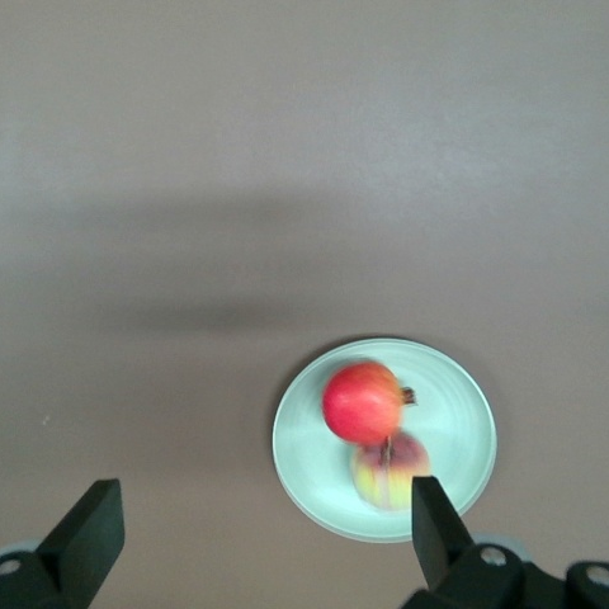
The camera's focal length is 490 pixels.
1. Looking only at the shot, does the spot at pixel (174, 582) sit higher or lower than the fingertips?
lower
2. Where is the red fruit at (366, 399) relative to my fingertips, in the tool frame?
right: 7.1 cm, down: 5.2 cm and forward: 26.3 cm
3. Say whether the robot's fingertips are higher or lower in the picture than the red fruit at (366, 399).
lower
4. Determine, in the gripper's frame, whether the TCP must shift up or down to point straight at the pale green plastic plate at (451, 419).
down
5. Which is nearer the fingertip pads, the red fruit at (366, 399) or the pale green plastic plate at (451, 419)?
the red fruit
